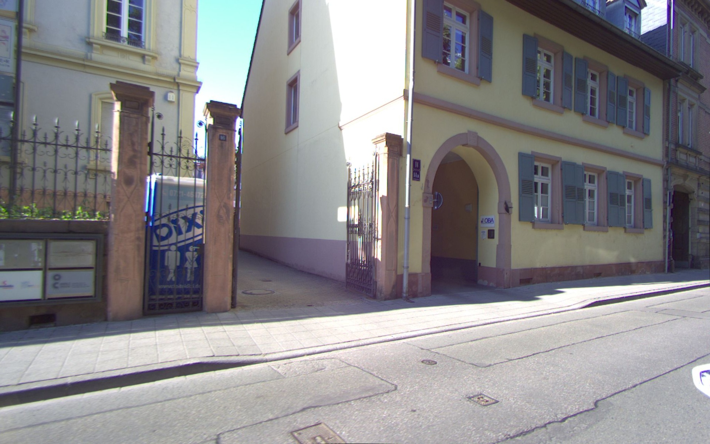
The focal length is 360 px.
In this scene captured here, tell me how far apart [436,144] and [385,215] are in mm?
2249

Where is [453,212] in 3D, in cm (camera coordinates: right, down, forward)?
(333, -40, 1266)

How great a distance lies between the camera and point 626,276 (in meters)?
11.8

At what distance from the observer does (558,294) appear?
29.0 ft

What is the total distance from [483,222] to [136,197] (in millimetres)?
8663

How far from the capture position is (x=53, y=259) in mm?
5092

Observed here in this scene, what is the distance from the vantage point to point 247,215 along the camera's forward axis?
19.2 m

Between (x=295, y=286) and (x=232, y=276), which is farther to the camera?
(x=295, y=286)

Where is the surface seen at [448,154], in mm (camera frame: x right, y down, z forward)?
(3111, -2335, 12534)

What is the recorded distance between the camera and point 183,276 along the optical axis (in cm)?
648

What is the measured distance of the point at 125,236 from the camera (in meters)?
5.53

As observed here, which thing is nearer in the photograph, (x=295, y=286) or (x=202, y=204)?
(x=202, y=204)

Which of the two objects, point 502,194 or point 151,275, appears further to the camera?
point 502,194

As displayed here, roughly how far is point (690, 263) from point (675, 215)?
7.61ft

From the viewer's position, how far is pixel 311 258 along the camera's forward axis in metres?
12.2

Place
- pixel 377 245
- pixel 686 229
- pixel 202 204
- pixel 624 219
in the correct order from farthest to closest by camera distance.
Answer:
1. pixel 686 229
2. pixel 624 219
3. pixel 377 245
4. pixel 202 204

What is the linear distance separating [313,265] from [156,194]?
249 inches

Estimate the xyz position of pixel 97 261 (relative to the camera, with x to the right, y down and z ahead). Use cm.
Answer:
(-384, 52, 539)

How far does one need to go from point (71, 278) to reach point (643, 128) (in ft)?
60.2

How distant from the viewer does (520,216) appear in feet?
34.5

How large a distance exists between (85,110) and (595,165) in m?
16.2

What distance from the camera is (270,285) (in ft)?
29.3

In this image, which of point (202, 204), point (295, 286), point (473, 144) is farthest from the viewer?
point (473, 144)
